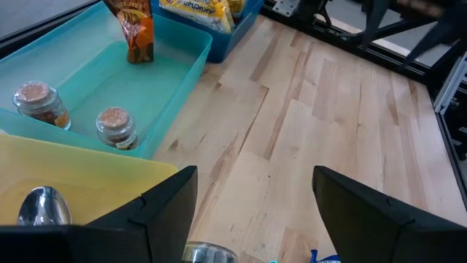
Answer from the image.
What distance along the pointing axis separates the jaws from the teal tray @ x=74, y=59? Give it in m. A rough figure will do. Answer: 0.28
Teleop check — nudging the hand 0.6 metres forward, would it still be short of the orange packet? (yes/no) Answer: no
Give the lateral move that would center the gripper on the teal tray. Give it in m. A rough figure will do. Answer: left by 0.26
How far across, left or right, is the orange packet from the jaws? Give it in m. A rough figure will do. Answer: left by 0.17
In the wrist cam view, is the orange packet up or down from where the gripper points, and by how much? Give it in m. A rough figure will do. Answer: up by 0.11
How much do I need to move up or down, in my own frame, to center the gripper on the teal tray? Give it in m. A rough figure will do. Answer: up by 0.04
